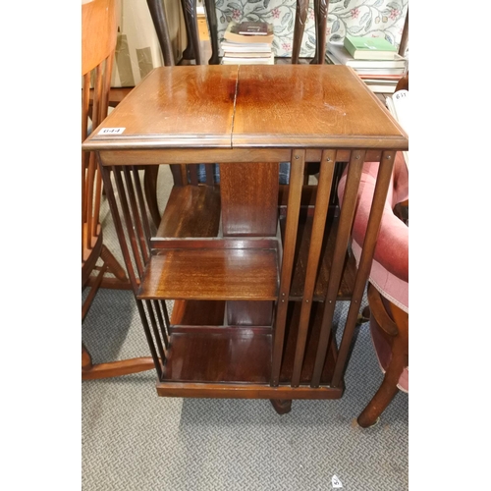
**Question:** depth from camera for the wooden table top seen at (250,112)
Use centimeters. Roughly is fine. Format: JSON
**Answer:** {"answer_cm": 95}

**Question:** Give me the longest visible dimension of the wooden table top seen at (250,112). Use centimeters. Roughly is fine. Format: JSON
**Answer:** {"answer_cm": 46}

